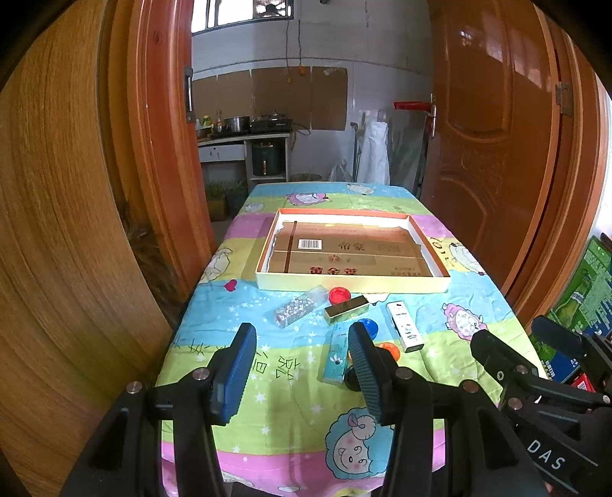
What is the depth value of the point at x=264, y=322?
29.5 cm

What distance is the point at x=288, y=228 from the camera at?
49.2 cm

I need to know: is the point at x=414, y=343 nearer the camera than the point at x=393, y=184 is?
Yes

how far away is the point at x=442, y=238 from the point at x=288, y=228
35.5 cm

Guess how far the point at x=326, y=141 is from the lens.
199.8 cm

Tell me the distance from the camera to the point at x=442, y=238.
47.7 cm

From this vantage point, how far off is the point at x=276, y=468?
15.3 cm

